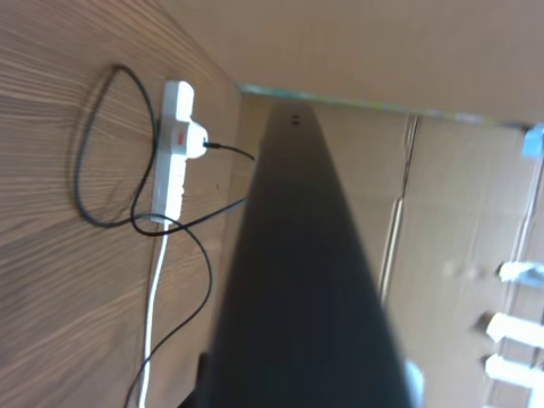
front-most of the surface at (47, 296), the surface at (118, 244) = The surface at (47, 296)
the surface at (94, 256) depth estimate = 40.9 centimetres
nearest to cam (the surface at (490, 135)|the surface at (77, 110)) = The surface at (77, 110)
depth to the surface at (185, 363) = 82.2 centimetres
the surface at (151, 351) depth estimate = 61.5 centimetres
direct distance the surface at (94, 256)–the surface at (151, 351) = 28.1 centimetres
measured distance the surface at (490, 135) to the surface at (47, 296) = 96.1 centimetres
